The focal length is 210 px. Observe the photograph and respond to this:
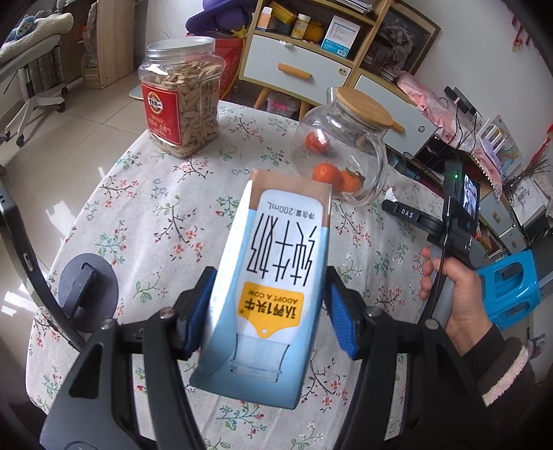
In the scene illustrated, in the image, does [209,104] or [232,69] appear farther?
[232,69]

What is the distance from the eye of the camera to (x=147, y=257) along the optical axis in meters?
0.19

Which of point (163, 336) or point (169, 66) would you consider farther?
point (169, 66)

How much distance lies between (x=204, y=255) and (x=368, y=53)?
0.82 m

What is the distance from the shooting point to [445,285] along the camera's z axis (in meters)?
0.18

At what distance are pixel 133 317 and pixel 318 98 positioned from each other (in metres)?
0.81

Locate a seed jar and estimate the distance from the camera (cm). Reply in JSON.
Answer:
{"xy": [181, 97], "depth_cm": 19.5}

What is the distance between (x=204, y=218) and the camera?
225 mm

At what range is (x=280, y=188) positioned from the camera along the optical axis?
0.363ft

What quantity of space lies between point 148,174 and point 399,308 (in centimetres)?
37.7

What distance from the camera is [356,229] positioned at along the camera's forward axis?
27.1 centimetres

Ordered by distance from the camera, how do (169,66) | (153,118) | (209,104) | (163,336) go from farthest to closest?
(209,104)
(153,118)
(169,66)
(163,336)

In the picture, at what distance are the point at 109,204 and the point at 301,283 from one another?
0.24 meters

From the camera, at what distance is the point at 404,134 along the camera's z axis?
2.138ft

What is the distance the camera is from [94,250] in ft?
0.58

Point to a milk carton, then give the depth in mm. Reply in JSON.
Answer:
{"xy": [273, 277], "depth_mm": 92}

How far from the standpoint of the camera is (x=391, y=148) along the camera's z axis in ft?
2.37

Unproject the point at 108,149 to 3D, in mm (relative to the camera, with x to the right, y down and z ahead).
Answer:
(-632, -269, 635)

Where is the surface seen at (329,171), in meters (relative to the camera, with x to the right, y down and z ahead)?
(0.077, -0.059, 0.255)
